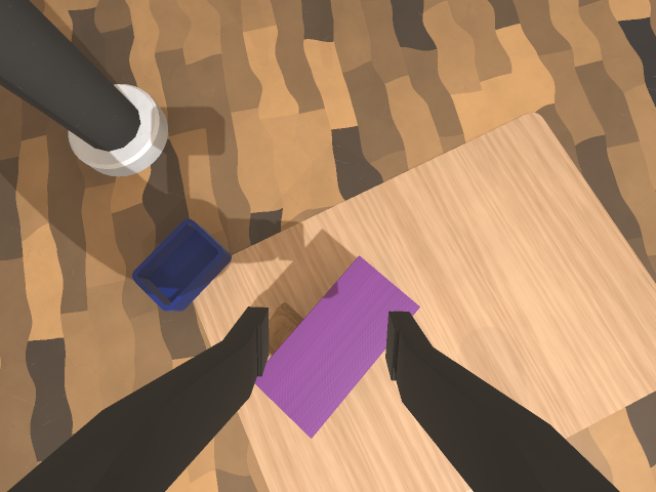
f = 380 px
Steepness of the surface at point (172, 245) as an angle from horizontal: 86 deg
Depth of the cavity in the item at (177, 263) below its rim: 2.0 cm
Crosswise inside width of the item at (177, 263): 4.1 cm
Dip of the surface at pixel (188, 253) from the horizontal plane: 0 deg
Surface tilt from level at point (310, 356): 0 deg
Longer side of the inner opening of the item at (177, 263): 6.3 cm
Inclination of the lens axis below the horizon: 78 deg
